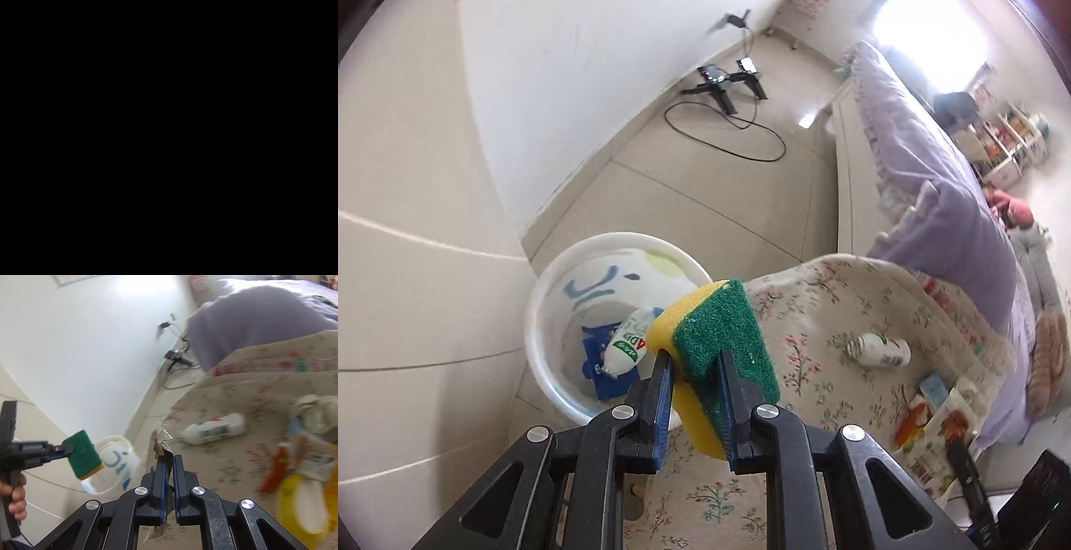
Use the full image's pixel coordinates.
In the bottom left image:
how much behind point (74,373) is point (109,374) 18.6 cm
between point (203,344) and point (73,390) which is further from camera point (73,390)
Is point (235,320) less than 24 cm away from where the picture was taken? yep
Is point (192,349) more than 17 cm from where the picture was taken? yep
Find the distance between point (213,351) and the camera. 20.2 cm
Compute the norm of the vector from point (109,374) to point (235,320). 69.8 cm
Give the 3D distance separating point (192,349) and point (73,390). 55.5 cm
